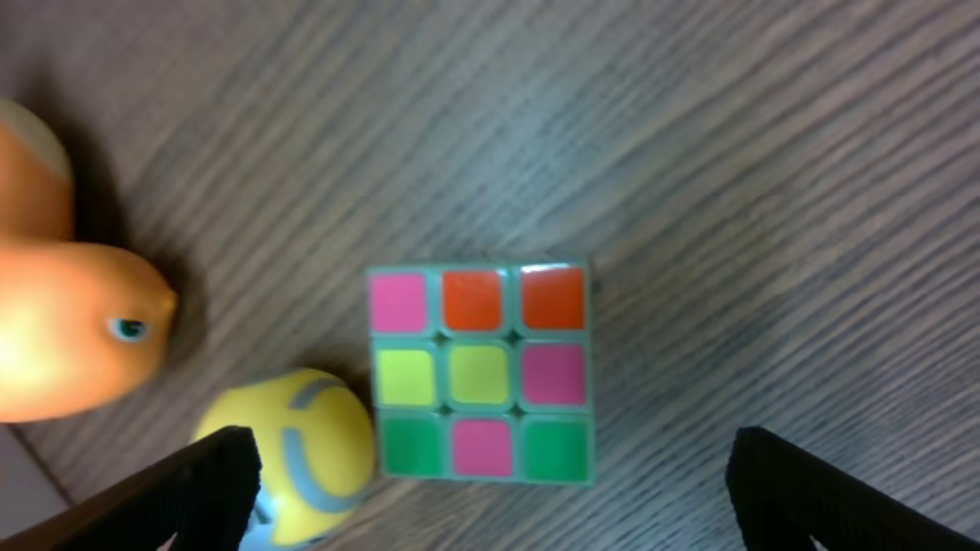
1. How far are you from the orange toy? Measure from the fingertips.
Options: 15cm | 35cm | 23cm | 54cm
15cm
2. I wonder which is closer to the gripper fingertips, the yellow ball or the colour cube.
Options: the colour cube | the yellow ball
the colour cube
